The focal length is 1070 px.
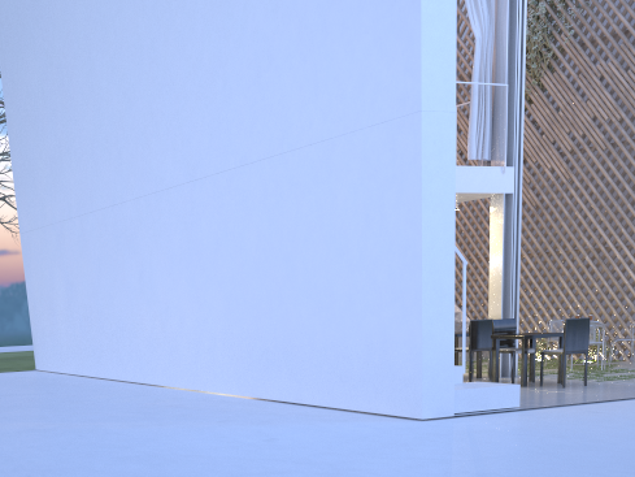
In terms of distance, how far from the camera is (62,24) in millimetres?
10280

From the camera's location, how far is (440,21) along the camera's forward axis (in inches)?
220

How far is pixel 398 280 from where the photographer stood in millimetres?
5670

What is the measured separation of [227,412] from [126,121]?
3362 millimetres

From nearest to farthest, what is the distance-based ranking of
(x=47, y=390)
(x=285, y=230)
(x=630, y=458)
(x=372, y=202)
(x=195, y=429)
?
(x=630, y=458)
(x=195, y=429)
(x=372, y=202)
(x=285, y=230)
(x=47, y=390)

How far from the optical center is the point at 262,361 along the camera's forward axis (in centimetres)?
705

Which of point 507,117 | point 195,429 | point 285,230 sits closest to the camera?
point 195,429

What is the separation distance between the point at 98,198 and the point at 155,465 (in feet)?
19.0

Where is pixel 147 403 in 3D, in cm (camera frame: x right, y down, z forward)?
(-112, 101, 719)

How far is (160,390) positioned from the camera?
8.32 m

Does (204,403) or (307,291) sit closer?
(307,291)

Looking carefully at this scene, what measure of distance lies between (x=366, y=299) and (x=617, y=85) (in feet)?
14.8

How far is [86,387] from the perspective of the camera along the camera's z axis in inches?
353

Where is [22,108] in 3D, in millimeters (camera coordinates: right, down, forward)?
(-2859, -1159, 11645)

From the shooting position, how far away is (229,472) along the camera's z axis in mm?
3971

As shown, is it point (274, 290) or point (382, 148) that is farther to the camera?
point (274, 290)

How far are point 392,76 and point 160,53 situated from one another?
302cm

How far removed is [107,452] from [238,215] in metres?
2.84

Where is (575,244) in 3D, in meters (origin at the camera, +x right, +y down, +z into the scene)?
(2.23, 0.07, 9.97)

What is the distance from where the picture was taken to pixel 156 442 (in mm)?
5002

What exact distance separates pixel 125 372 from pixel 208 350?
1.87 meters

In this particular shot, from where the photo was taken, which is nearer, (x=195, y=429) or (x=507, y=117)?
(x=195, y=429)

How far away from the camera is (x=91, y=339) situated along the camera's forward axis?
10234mm
